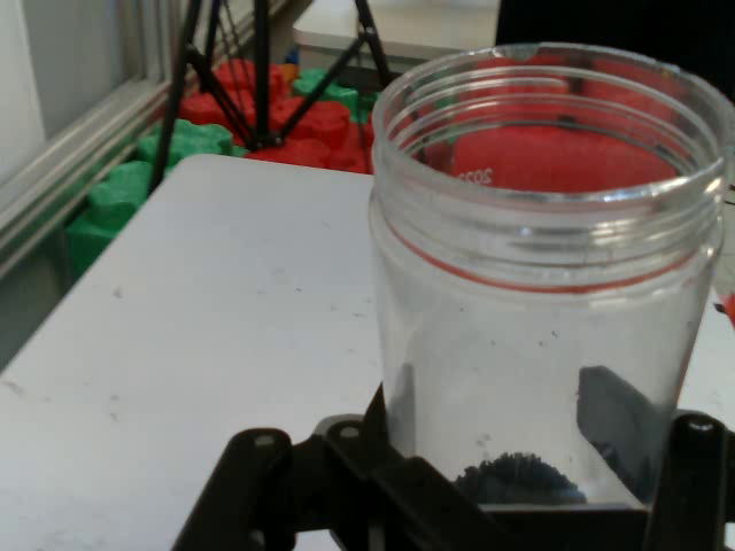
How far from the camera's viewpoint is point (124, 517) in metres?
0.437

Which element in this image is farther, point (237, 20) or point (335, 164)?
point (237, 20)

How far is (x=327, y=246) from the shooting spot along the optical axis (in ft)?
2.348

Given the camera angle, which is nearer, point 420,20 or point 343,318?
point 343,318

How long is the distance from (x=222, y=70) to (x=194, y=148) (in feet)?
1.066

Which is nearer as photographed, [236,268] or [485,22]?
[236,268]

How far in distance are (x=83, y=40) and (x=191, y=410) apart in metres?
0.664

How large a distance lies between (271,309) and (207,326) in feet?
0.193

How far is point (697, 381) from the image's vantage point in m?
0.574

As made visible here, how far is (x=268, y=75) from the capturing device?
94.5 centimetres

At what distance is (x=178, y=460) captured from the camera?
475 millimetres

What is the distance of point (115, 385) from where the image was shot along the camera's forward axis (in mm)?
530

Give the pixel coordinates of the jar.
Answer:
(541, 287)

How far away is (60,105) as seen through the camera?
929 mm

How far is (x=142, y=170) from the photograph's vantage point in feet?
3.059

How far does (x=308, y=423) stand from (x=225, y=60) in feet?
3.223

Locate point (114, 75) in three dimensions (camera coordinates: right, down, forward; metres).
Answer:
(-0.384, -0.303, 1.061)

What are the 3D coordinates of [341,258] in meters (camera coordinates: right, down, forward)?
(-0.026, -0.016, 0.697)
